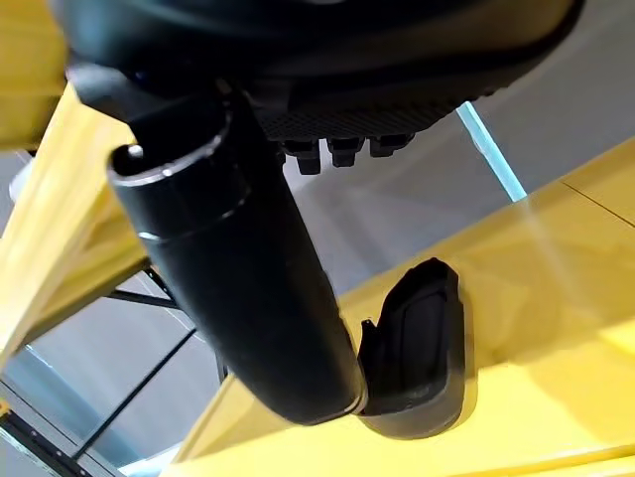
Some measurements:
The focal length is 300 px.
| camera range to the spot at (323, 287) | 0.074 meters |
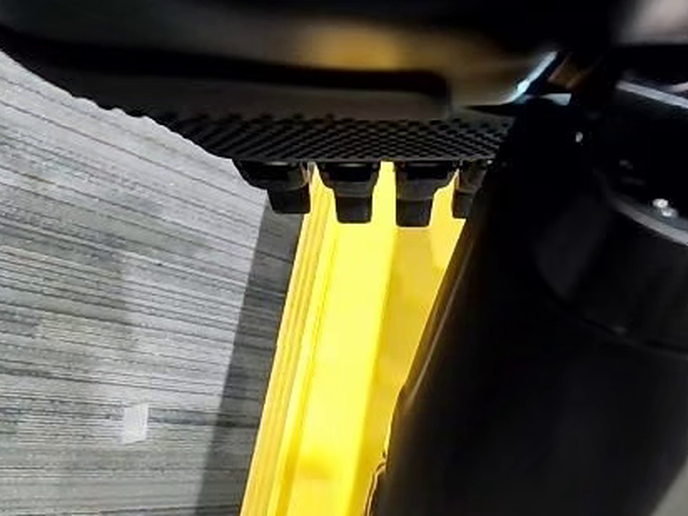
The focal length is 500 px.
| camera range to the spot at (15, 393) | 0.533 meters |
